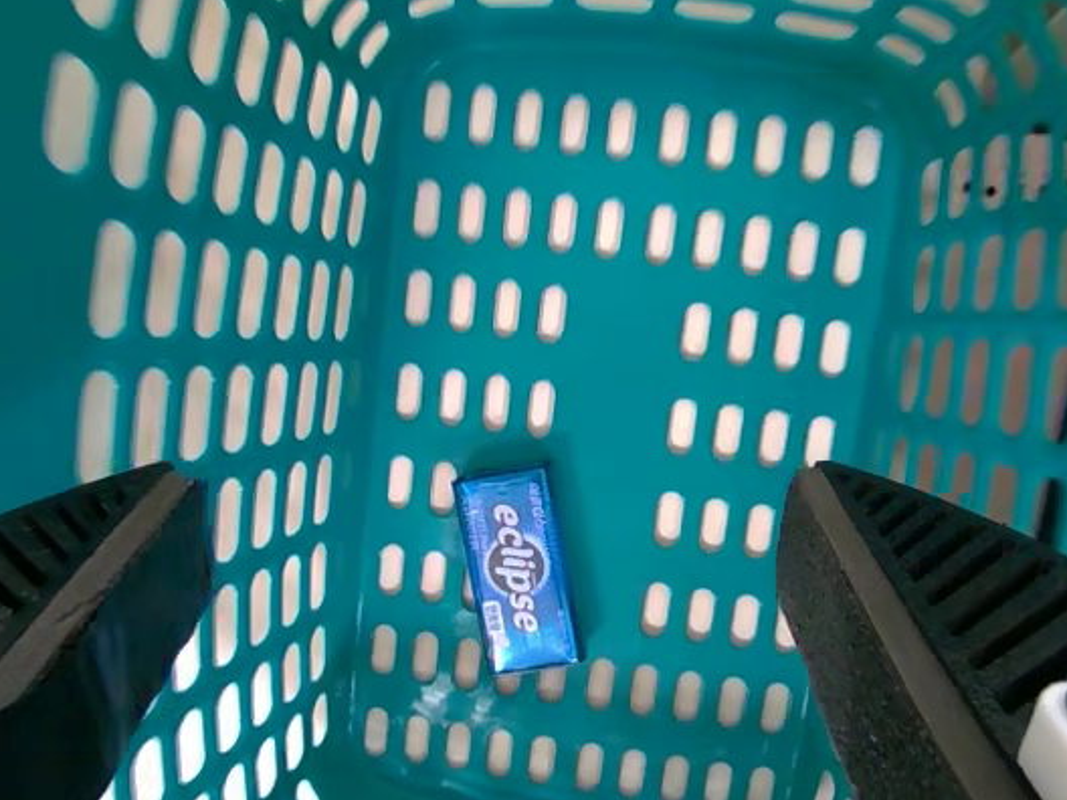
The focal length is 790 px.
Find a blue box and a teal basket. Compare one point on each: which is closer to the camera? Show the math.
Blue box: at (506, 508), depth ≈ 29.7 cm
Teal basket: at (332, 227), depth ≈ 26.6 cm
Compare the depths: 26.6 < 29.7
Closer to the camera: teal basket
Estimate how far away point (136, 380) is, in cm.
18.8
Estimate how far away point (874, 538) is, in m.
0.096
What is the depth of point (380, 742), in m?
0.337
